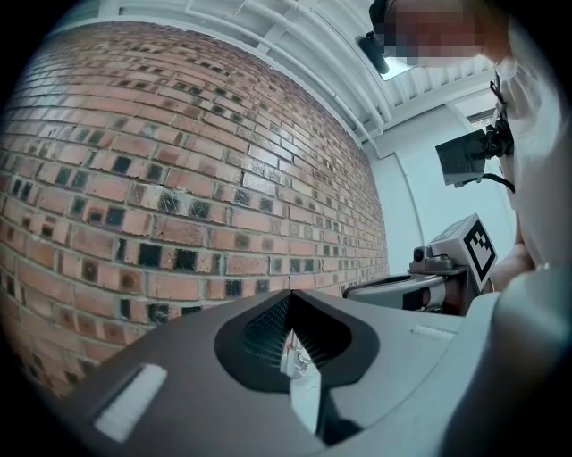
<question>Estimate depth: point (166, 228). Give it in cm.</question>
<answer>Close to 23.5 centimetres.</answer>
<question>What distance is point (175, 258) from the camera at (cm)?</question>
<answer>Approximately 23.6 centimetres.</answer>
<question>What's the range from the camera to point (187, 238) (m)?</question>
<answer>It's roughly 0.259 metres from the lens.</answer>
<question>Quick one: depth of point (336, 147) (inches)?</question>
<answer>Looks like 35.3 inches.</answer>
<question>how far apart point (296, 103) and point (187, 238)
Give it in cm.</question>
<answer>About 98.0 centimetres apart.</answer>
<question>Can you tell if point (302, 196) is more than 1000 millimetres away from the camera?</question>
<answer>No.</answer>
